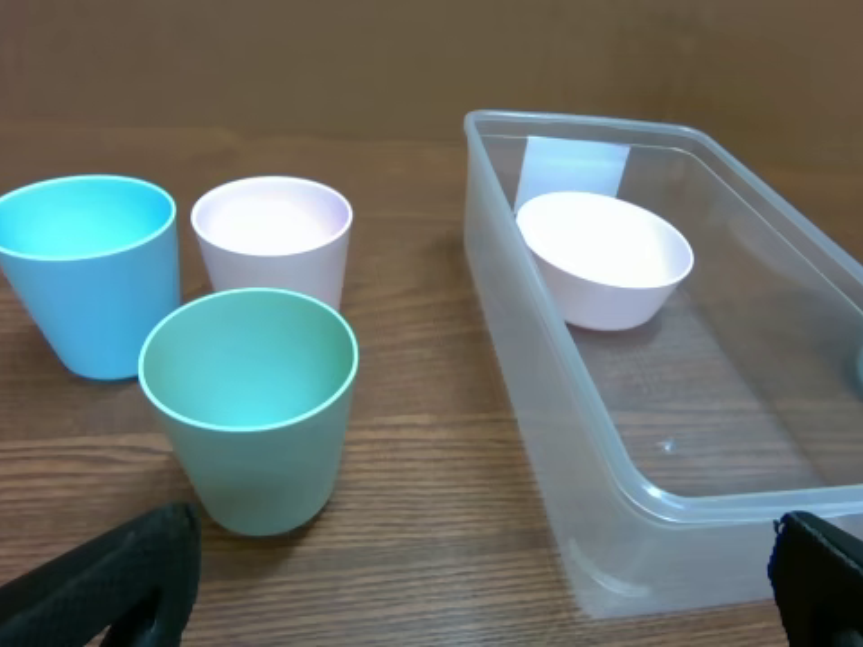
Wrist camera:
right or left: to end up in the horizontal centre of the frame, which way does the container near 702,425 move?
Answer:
Left
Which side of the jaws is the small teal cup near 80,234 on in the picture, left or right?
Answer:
Left
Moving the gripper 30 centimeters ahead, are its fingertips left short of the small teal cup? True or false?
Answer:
False
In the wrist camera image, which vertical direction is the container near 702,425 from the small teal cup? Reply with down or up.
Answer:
Down
